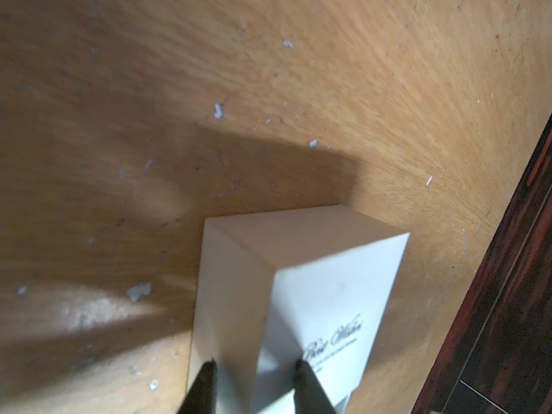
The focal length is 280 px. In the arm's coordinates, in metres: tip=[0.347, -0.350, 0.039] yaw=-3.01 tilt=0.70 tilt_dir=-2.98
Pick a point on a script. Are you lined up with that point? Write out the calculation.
Script: at (334, 340)
Spot straight below the gripper: (244, 371)
Gap right in the image ≈ 0.028 m
Gap up in the image ≈ 0.006 m
Image right, in the arm's axes = (cos(yaw), sin(yaw)) = (cos(-3.01), sin(-3.01)) = (-0.991, -0.131)
Image up, in the arm's axes = (-sin(yaw), cos(yaw)) = (0.131, -0.991)
Move = gap right * image right + gap up * image up = 0.028 * (-0.991, -0.131) + 0.006 * (0.131, -0.991) = (-0.027, -0.010) m
New position = tip + move = (0.347, -0.350) + (-0.027, -0.010) = (0.320, -0.360) m
Distance to move = sqrt((-0.027)^2 + (-0.010)^2) = 0.029 m
Lined up (within 0.02 m)? 0.029 >= 0.02, so no
